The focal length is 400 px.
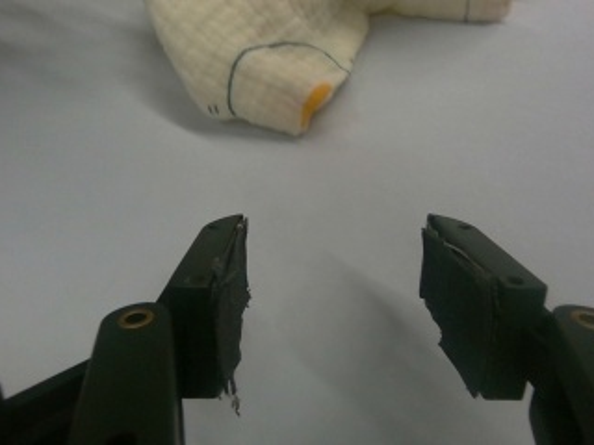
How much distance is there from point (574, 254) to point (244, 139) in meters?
0.12

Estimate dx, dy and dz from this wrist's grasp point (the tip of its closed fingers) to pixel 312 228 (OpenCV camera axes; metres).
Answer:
(-0.004, -0.004, 0.027)

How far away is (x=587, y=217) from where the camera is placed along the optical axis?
5.38 inches

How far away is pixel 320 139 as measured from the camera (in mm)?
162

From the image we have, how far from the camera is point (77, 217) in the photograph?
0.15m

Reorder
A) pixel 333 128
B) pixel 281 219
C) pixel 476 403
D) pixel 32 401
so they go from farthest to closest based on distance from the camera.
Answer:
1. pixel 333 128
2. pixel 281 219
3. pixel 476 403
4. pixel 32 401

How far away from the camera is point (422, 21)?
20.6 cm

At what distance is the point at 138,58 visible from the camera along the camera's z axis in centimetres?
19.9

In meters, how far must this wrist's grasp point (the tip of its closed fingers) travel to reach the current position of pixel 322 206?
0.03

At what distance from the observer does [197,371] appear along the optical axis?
72 millimetres

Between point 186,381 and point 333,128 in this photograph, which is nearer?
point 186,381

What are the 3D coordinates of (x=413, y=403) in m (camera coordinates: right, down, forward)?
(0.031, 0.049, 0.108)

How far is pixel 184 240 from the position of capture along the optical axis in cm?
14.0

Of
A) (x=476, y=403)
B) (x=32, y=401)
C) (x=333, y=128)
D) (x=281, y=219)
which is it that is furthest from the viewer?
(x=333, y=128)

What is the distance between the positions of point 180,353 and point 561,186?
14.2 centimetres

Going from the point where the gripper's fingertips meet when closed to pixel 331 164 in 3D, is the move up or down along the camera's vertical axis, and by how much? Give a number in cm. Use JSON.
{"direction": "up", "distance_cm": 2.9}

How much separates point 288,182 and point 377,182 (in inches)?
1.30

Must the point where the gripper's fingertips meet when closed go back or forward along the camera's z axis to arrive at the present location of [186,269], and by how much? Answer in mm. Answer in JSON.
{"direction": "back", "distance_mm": 38}

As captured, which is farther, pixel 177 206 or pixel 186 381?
pixel 177 206

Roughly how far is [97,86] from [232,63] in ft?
0.26

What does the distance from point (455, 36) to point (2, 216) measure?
8.43 inches

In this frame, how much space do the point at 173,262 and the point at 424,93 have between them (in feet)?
0.41

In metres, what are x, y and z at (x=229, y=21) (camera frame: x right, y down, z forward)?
(-0.025, -0.074, 0.148)

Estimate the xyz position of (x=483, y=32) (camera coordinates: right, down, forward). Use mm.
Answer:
(93, -95, 199)

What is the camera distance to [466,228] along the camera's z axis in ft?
0.30

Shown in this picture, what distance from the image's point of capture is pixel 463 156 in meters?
0.15
